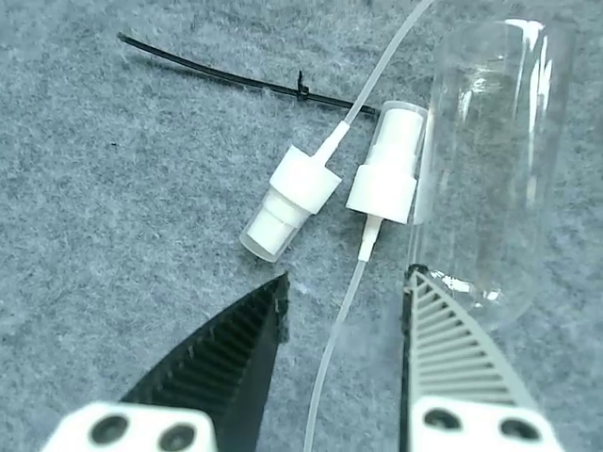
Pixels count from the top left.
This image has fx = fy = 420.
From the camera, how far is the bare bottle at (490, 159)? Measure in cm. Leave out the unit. 16.3
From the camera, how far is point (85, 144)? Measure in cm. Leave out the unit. 18.0
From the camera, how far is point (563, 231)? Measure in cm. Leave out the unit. 16.2
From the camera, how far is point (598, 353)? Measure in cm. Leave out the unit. 16.2
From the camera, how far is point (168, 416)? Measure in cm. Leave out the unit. 7.6
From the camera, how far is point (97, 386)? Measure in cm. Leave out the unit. 18.5
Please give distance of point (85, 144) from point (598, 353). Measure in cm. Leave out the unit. 22.2
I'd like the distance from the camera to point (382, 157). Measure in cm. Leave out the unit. 15.3
